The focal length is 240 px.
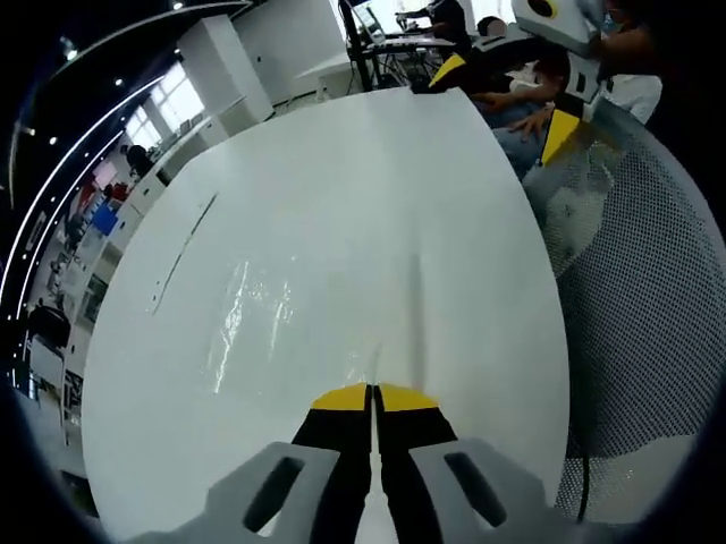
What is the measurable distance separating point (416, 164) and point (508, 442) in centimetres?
34.7

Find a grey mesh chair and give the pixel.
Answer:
(635, 329)

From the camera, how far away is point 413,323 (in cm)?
20.2

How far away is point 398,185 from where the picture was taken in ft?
0.99

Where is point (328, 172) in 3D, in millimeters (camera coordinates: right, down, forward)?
(-70, -164, 362)

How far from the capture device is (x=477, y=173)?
28.3 centimetres

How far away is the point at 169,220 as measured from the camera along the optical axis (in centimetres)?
50.5

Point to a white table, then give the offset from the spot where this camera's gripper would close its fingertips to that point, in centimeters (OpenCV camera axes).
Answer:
[477, 204], offset (12.6, -13.2, 13.0)

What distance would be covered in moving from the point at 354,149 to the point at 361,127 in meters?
0.10

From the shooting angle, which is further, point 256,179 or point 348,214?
point 256,179

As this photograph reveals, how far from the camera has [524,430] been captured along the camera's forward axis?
0.422ft

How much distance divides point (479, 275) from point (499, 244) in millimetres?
46

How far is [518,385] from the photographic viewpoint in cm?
15.0

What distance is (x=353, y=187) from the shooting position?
1.056 ft

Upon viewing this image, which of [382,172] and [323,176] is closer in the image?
[382,172]

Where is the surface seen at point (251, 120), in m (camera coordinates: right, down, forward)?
(-1.932, -2.465, 2.930)

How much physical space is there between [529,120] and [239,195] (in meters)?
0.86

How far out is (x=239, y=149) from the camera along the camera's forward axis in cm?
61.3

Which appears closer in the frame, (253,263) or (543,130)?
(253,263)
